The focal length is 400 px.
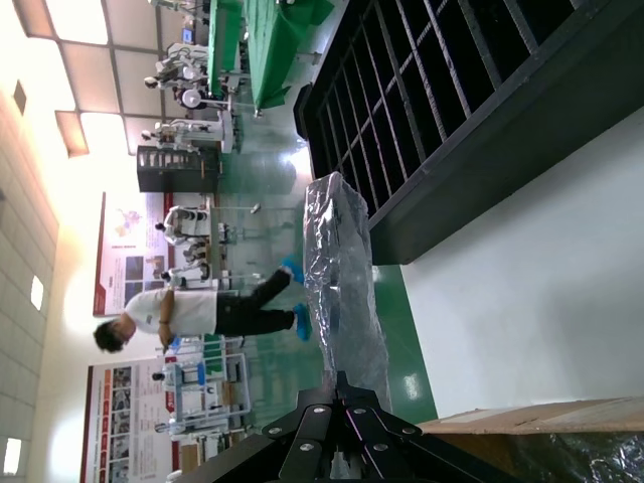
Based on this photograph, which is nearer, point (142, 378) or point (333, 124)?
point (333, 124)

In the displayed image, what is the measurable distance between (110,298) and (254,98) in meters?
7.159

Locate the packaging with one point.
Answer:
[342,273]

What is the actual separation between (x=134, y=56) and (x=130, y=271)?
4064mm

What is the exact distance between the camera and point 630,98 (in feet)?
1.093

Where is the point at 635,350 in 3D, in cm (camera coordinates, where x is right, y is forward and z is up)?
(28.5, 35.2, -10.0)

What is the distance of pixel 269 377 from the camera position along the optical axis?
210.49 inches

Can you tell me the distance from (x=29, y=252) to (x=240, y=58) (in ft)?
15.556

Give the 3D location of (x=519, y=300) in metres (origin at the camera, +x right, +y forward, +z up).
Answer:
(0.239, 0.467, -0.072)

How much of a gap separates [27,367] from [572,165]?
817.1cm

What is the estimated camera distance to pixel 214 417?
6514 millimetres

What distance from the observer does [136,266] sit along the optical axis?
8.075m

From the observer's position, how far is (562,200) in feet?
1.366

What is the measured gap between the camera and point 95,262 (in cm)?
781.9

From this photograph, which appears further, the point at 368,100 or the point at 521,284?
the point at 368,100

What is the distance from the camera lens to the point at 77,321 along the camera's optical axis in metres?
7.370

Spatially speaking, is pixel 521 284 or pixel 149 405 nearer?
pixel 521 284

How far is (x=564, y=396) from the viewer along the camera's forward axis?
1.358ft
